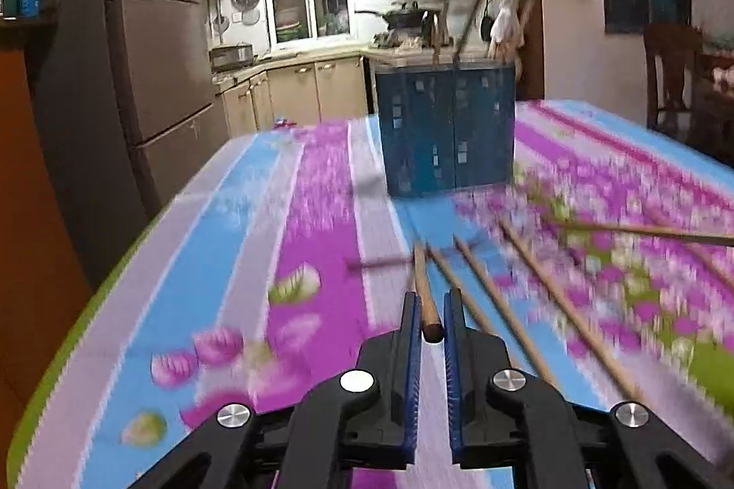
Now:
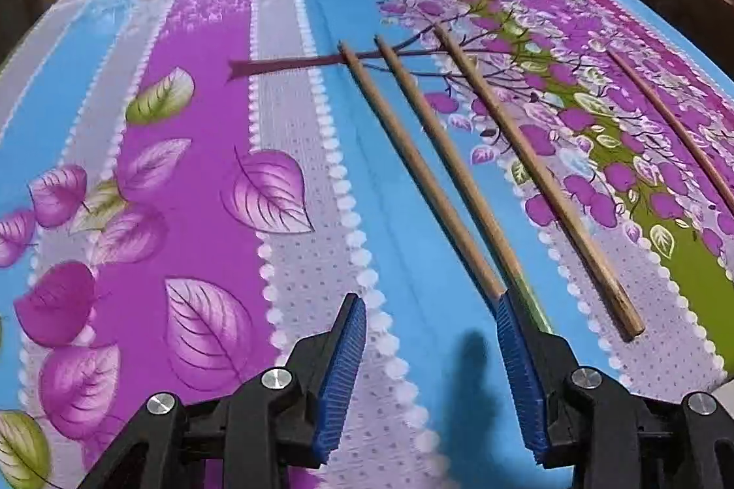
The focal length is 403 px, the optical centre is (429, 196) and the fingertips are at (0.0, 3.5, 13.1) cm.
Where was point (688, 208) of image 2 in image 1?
[710, 321]
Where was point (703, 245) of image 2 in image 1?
[723, 348]
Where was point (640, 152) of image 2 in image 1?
[667, 287]
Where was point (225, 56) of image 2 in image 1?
[341, 256]
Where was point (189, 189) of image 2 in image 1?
[324, 350]
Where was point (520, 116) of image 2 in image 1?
[564, 282]
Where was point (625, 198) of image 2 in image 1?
[650, 327]
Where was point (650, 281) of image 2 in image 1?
[668, 386]
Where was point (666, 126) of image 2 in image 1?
[692, 259]
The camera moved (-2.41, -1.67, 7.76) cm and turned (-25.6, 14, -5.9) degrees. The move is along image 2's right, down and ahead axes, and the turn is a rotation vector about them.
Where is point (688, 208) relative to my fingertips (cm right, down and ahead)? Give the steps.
Match in image 1: (710, 321)
Lens distortion: too large to triangulate
Depth ≈ 20.3 cm
Right of the camera ≈ 15.3 cm
Down from the camera ≈ 0.7 cm
Offset = (right, down, depth) − fingertips = (15.3, 0.7, 20.3) − (0.0, 3.5, 13.1) = (15.3, -2.8, 7.2) cm
Is that point where the fingertips would close? no
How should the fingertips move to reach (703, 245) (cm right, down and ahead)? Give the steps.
Match in image 1: (723, 348)
Lens distortion: too large to triangulate
Depth ≈ 18.6 cm
Right of the camera ≈ 15.3 cm
Down from the camera ≈ 2.8 cm
Offset = (right, down, depth) − fingertips = (15.3, 2.8, 18.6) − (0.0, 3.5, 13.1) = (15.3, -0.7, 5.5) cm
Is that point where the fingertips would close? no
